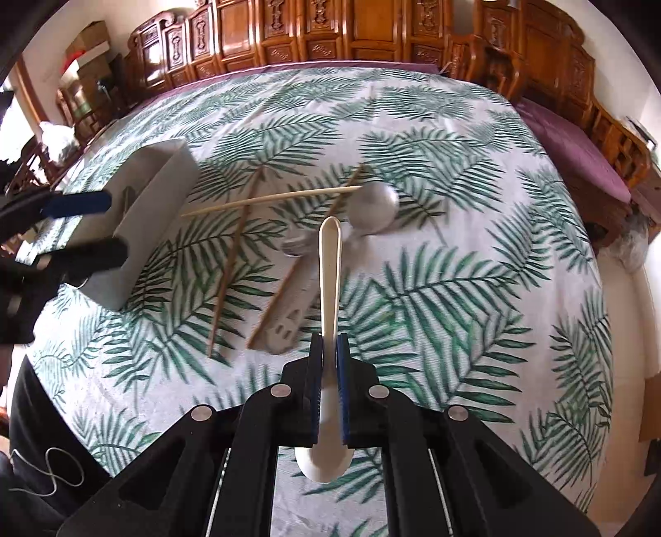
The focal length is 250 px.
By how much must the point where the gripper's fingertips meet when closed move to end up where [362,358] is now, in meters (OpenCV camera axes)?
(0.020, 0.015, 0.030)

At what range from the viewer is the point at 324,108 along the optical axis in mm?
330

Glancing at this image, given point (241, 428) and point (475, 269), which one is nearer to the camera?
point (241, 428)

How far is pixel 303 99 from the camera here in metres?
0.358

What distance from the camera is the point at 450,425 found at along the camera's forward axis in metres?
0.061

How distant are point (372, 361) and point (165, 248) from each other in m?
0.223

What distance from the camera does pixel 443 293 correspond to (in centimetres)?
17.6

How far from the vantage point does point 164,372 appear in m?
0.161

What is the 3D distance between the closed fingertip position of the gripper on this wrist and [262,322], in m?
0.068

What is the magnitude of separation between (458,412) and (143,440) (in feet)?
0.723

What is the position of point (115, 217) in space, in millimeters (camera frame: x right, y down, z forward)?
(-291, -84, 248)

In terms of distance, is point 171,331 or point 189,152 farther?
point 189,152

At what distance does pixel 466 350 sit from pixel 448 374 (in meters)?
0.022

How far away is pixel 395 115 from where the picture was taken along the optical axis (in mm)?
309

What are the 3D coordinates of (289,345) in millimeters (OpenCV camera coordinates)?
(-27, 45, 167)

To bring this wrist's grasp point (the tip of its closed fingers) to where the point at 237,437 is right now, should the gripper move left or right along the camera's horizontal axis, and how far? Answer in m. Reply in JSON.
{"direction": "left", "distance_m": 0.027}

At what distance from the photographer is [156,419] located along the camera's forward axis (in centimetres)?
14.2

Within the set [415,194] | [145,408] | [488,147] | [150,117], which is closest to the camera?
[145,408]

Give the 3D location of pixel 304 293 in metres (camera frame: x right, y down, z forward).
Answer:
(-0.018, 0.010, 0.184)

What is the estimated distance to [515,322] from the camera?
0.518 feet

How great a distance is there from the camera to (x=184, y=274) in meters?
0.202

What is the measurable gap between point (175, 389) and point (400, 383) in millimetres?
163

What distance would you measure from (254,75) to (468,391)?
75.7 centimetres

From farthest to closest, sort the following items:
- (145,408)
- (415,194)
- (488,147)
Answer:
(488,147), (415,194), (145,408)

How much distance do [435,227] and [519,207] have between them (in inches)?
4.64

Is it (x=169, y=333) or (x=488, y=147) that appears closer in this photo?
(x=169, y=333)

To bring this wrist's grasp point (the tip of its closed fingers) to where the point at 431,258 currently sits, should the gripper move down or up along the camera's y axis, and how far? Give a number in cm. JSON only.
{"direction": "up", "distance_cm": 5.2}
